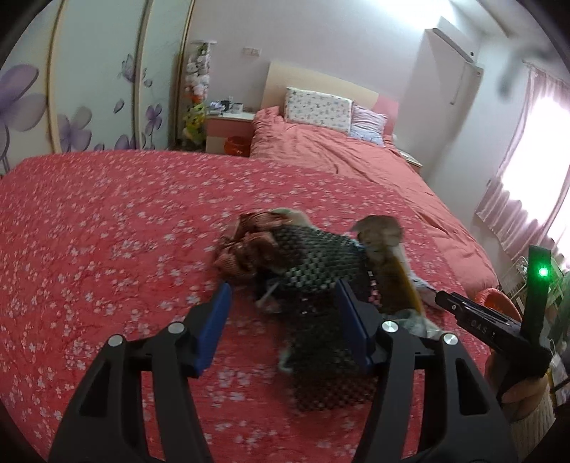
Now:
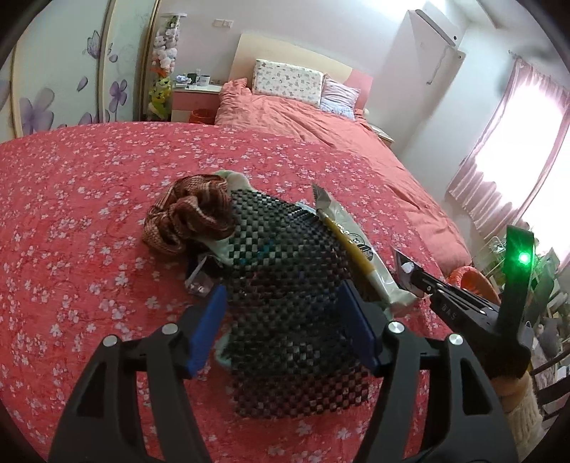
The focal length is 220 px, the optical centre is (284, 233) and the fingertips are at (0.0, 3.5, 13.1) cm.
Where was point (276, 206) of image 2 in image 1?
[331, 240]
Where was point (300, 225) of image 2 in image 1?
[351, 256]
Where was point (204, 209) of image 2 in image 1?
[277, 243]
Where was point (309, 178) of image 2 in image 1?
[350, 213]
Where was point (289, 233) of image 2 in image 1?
[342, 263]
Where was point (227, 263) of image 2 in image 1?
[292, 288]
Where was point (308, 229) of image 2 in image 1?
[357, 259]
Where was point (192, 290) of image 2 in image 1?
[261, 309]
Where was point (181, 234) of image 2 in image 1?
[256, 263]
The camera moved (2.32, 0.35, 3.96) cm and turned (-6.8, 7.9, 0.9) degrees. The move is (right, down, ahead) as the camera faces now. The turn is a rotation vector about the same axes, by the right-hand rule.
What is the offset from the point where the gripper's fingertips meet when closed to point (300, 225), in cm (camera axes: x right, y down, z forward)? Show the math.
Match in image 1: (351, 256)
Lens distortion: too large to triangulate
Estimated depth ~ 15.4 cm
Right of the camera = (x - centre x) * depth / focal length = (300 - 284) * 15.4 / 220 = 1.1 cm
Down from the camera = (y - centre y) * depth / focal length = (225 - 233) * 15.4 / 220 = -0.6 cm
Offset = (right, down, depth) - fingertips = (1.1, -0.6, 15.4) - (0.0, 3.5, 13.1) = (1.1, -4.1, 2.3) cm
Between the fingers? no
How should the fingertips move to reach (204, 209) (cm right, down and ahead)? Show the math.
Match in image 1: (277, 243)
Lens distortion: too large to triangulate
Estimated depth ~ 14.2 cm
Right of the camera ~ -5.4 cm
Down from the camera ~ -1.6 cm
Offset = (right, down, depth) - fingertips = (-5.4, -1.6, 14.2) - (0.0, 3.5, 13.1) = (-5.4, -5.1, 1.1) cm
Between the fingers? no
